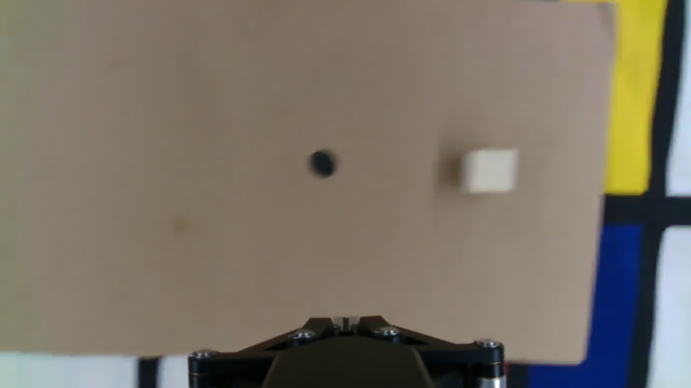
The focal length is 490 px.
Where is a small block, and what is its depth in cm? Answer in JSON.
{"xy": [488, 168], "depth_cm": 37.2}
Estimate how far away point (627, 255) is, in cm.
41.3
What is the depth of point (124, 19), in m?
0.384
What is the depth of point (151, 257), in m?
0.396
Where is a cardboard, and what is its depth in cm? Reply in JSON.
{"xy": [188, 244], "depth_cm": 39.6}
